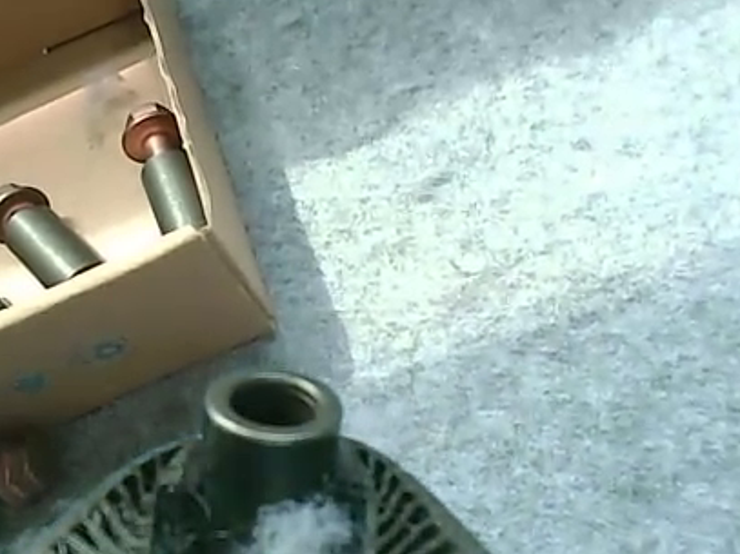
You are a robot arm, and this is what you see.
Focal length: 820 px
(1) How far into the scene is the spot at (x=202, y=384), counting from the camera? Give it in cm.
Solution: It's roughly 21.9 cm from the lens.
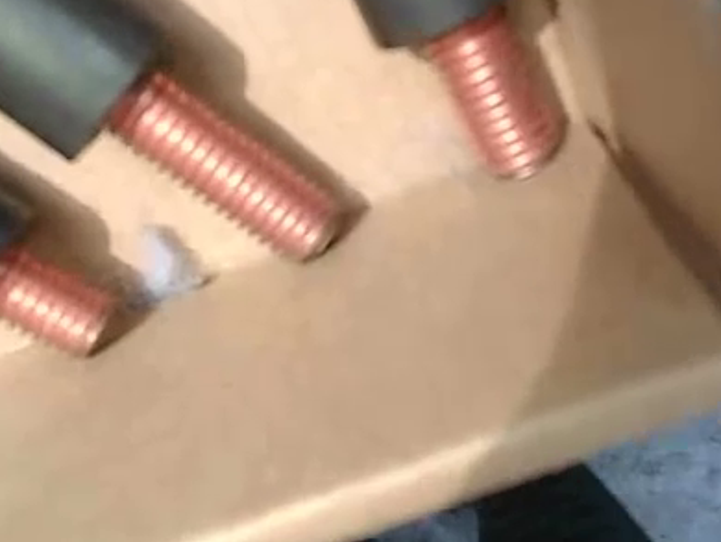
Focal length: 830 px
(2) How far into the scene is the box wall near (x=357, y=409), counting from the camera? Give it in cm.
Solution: It's roughly 7.3 cm from the lens.
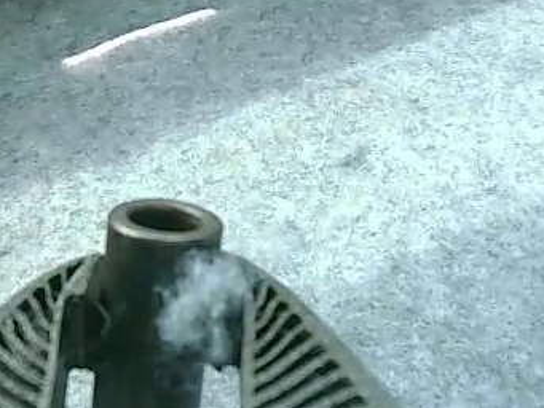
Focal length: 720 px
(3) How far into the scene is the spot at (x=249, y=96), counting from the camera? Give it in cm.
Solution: It's roughly 31.7 cm from the lens.
